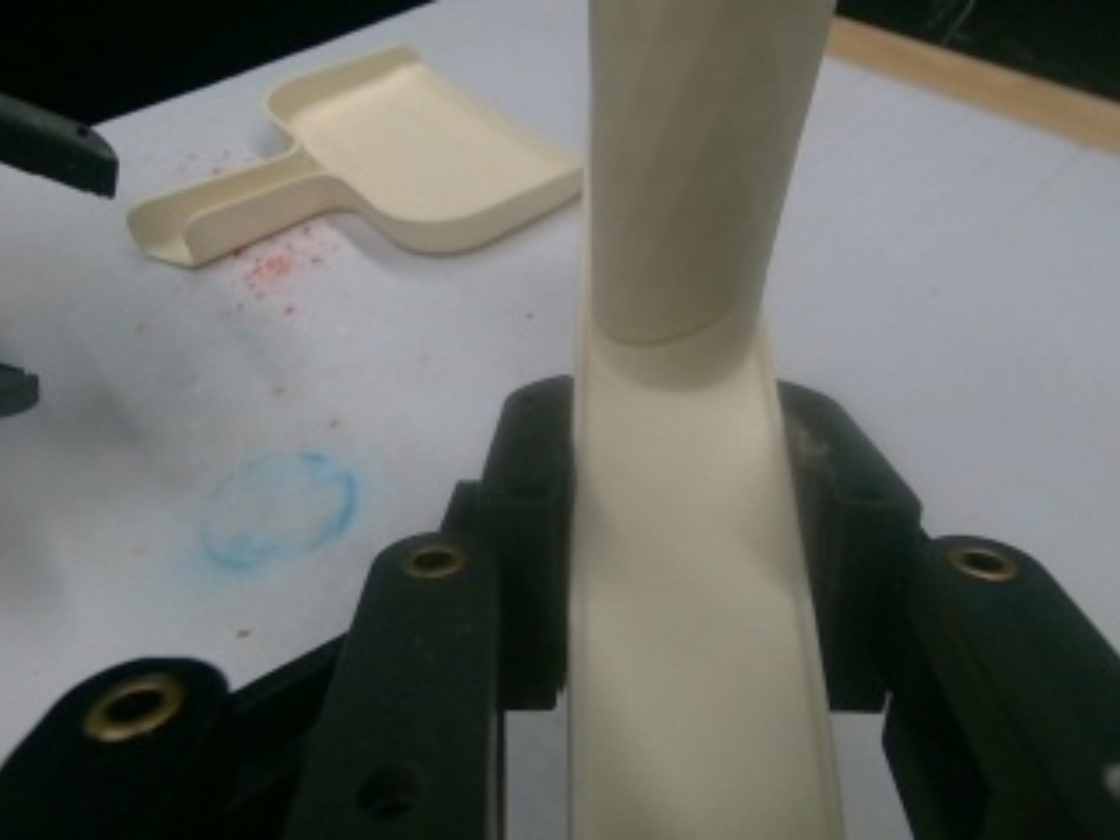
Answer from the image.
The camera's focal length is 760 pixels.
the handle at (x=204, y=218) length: 8.5 centimeters
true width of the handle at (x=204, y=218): 3.0 centimeters
